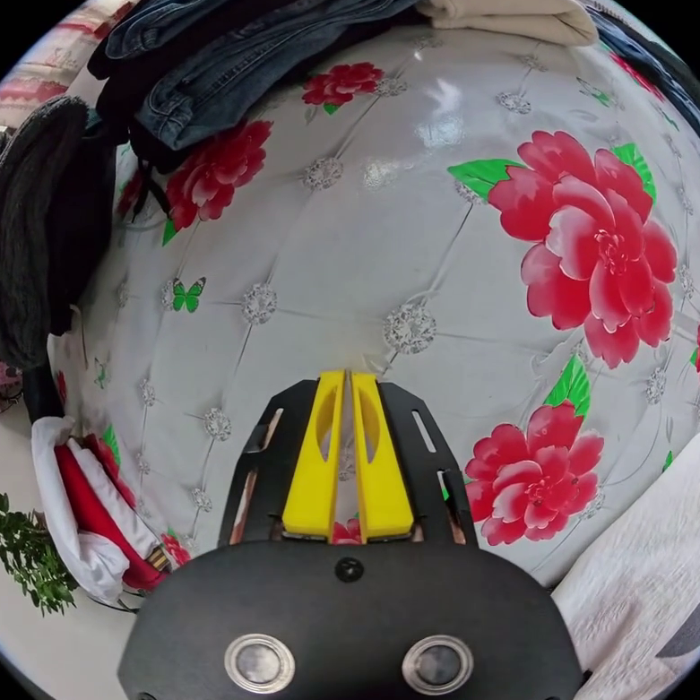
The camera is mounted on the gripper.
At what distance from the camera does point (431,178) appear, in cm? Approximately 16.4 cm.
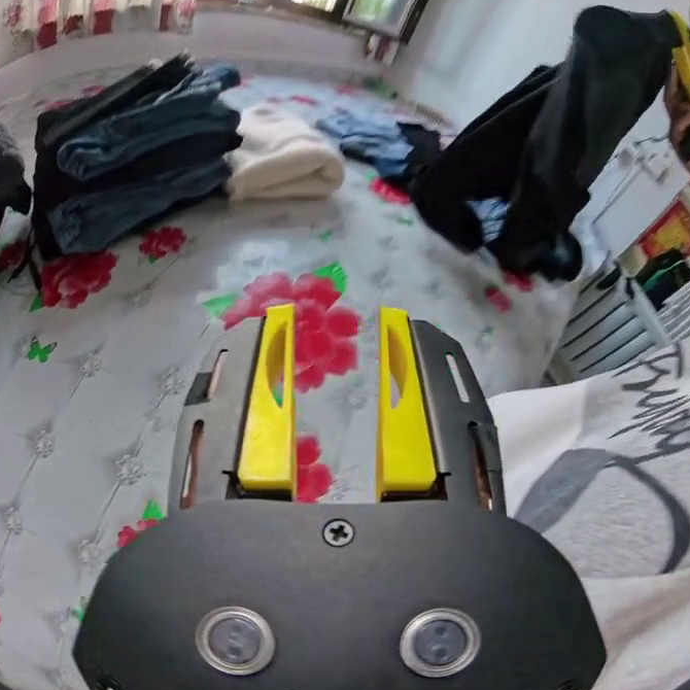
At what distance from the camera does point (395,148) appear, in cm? Approximately 82.2 cm.
